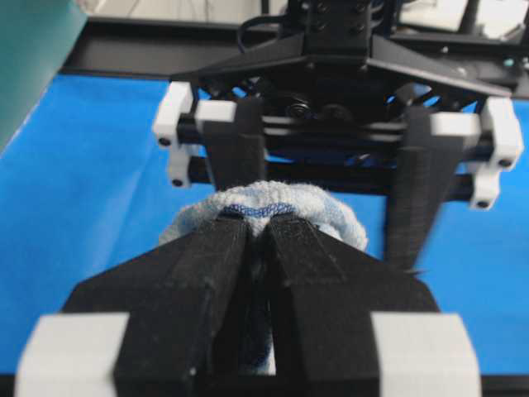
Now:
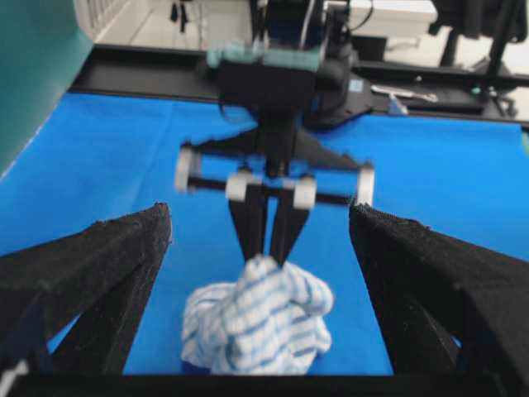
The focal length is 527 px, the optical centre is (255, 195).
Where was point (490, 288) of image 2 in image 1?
on the gripper
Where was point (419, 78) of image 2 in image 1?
[445, 49]
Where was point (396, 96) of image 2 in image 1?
hidden
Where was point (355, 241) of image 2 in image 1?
on the gripper
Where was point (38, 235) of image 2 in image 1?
[23, 244]
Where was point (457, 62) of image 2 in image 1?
[478, 23]
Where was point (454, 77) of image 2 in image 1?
[484, 48]
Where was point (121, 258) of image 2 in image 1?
on the gripper
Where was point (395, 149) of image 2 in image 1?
hidden
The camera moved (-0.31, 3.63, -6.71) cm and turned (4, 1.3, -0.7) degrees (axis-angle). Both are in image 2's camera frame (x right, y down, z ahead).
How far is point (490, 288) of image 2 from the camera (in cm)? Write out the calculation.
In image 1: it moves with the camera, so can't triangulate
Depth ≈ 9.2 cm
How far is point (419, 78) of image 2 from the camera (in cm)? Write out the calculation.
In image 1: (445, 49)
Lens distortion: small
Corrected for the turn = (445, 49) rotated by (-4, -1.3, 0.7) degrees = (430, 91)
Disparity in y = 91 − 78 = 13 px
Pixels from centre = 91 − 195 = -104 px
Depth = (focal length × move down − pixels from centre × move ahead) / disparity = (527 × 3.63 − (-104) × (-6.71)) / 13 = (1913.01 − 697.84) / 13 = 1215.17 / 13 = 93.5 cm
